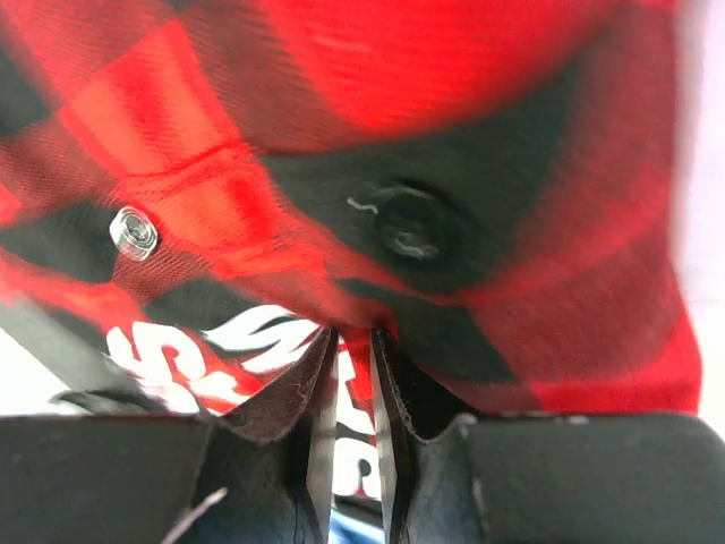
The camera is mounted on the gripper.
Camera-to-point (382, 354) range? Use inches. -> From the viewpoint of this photo, point (382, 354) is 4.4 in away.
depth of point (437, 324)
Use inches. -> The z-distance from the camera to point (437, 324) is 5.1 in.
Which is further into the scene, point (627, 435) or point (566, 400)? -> As for point (627, 435) and point (566, 400), the farther away is point (566, 400).
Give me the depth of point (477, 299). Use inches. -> The camera is separated from point (477, 299) by 4.6 in.
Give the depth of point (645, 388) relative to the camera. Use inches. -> Point (645, 388) has a depth from the camera of 4.8 in.
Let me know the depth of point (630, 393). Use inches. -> Relative to the camera, point (630, 393) sits at a depth of 4.9 in.
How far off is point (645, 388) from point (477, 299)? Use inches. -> The distance of point (477, 299) from point (645, 388) is about 2.2 in.
